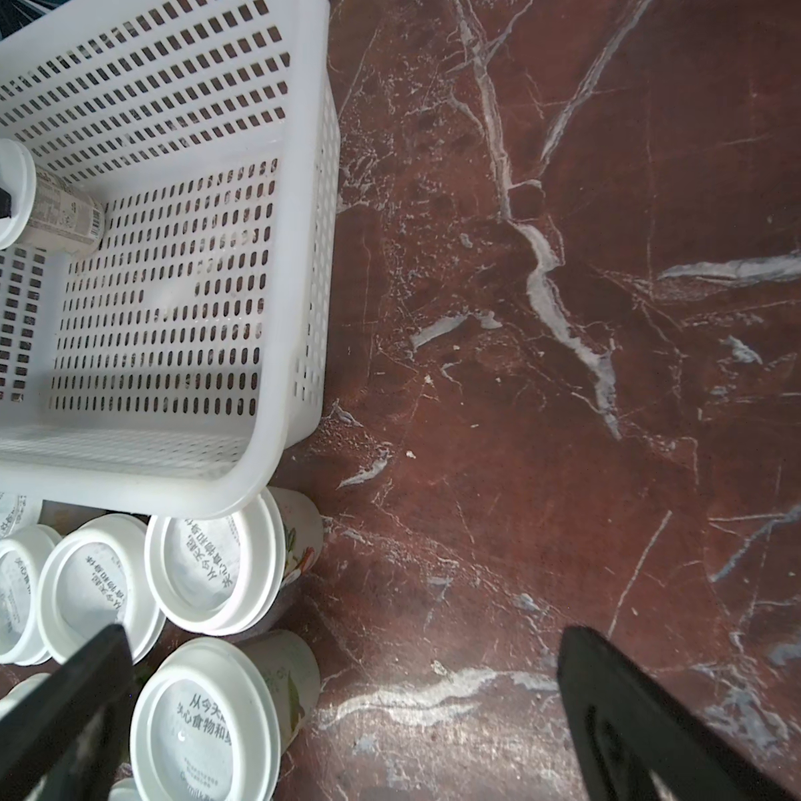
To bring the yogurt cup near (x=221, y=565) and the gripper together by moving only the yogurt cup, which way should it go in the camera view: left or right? right
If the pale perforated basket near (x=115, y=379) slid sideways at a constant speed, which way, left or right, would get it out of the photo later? right
